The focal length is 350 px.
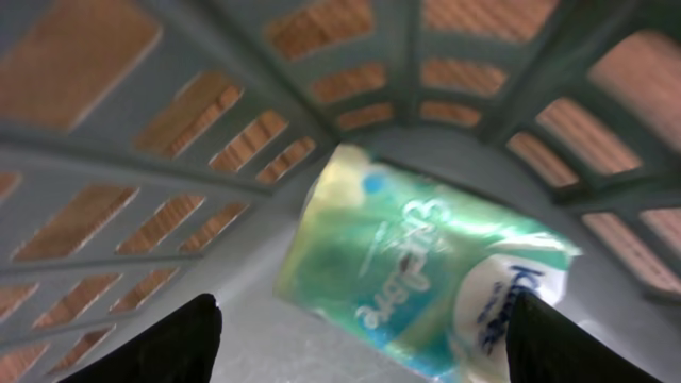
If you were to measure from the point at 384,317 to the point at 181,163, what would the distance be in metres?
0.069

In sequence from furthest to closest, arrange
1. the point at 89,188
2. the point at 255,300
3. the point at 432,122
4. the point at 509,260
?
1. the point at 255,300
2. the point at 432,122
3. the point at 509,260
4. the point at 89,188

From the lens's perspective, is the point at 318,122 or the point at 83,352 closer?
the point at 318,122

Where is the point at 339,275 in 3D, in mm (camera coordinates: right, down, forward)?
(-1, 25, 104)

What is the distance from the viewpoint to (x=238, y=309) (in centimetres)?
14.1

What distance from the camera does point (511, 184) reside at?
0.371 feet

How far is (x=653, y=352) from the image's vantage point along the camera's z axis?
4.05 inches

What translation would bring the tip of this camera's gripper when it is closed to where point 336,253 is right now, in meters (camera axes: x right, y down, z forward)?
(-0.001, -0.015, 0.010)

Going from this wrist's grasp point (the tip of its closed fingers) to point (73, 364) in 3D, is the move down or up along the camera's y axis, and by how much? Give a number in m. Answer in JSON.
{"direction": "down", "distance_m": 0.034}

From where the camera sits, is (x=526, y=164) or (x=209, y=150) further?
(x=526, y=164)

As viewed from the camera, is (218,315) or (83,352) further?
(83,352)

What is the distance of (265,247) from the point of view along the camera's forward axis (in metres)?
0.137

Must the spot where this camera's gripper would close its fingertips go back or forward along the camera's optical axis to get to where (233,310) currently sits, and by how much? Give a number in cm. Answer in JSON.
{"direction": "forward", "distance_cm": 4.6}

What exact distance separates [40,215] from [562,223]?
13.2cm

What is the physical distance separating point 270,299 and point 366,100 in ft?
0.283

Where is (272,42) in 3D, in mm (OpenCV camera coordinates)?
(-13, -28, 64)

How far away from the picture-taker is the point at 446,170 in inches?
4.73

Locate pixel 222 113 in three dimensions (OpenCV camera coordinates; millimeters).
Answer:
(-26, -17, 75)

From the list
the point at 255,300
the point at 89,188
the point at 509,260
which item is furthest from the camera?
the point at 255,300

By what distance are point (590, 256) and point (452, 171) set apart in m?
0.048

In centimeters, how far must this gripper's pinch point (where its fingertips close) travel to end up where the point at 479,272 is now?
4.0

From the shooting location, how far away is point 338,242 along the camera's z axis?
10.5 cm

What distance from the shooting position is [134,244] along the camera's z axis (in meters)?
0.094

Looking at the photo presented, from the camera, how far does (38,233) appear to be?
0.068 meters

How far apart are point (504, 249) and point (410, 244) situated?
0.083 ft

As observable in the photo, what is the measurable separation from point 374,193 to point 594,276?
0.073 metres

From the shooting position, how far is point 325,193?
107 mm
